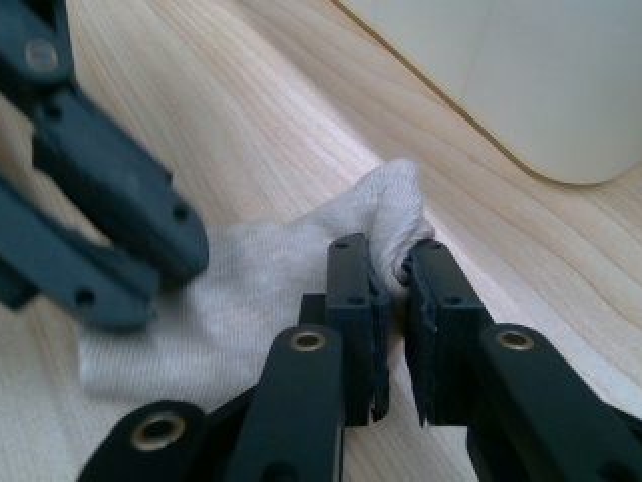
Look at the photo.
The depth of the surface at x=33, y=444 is 112 mm.
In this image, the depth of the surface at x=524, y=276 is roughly 134 mm.
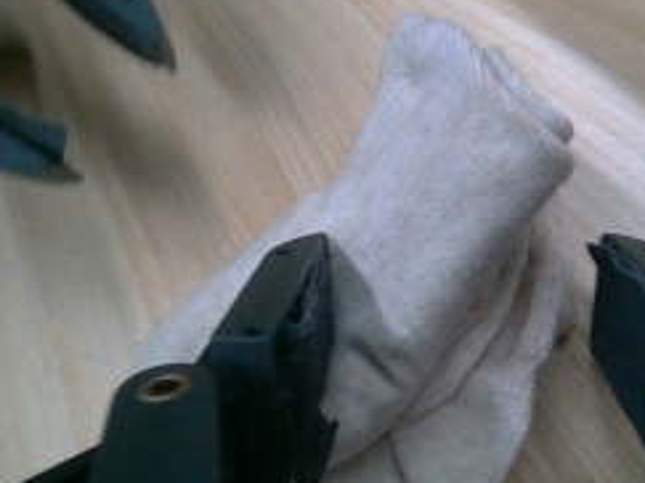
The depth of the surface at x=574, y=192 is 117 mm.
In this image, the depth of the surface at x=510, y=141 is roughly 81 mm.
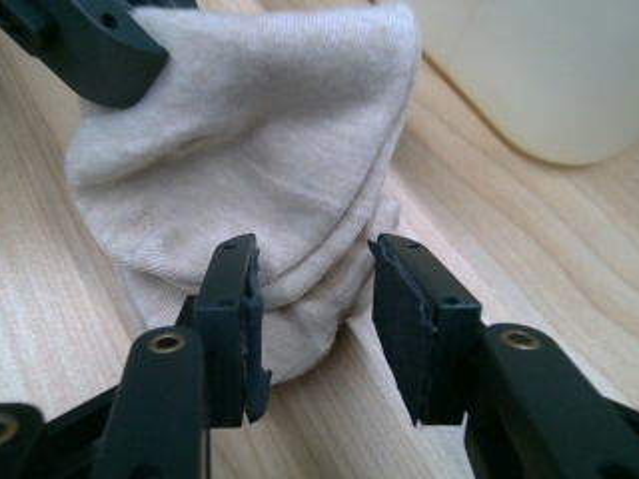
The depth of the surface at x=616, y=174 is 157 mm.
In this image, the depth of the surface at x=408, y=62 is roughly 91 mm.
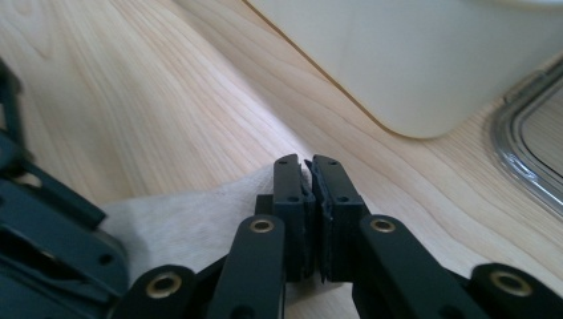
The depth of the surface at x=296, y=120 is 150 mm.
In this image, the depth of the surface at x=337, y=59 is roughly 146 mm.
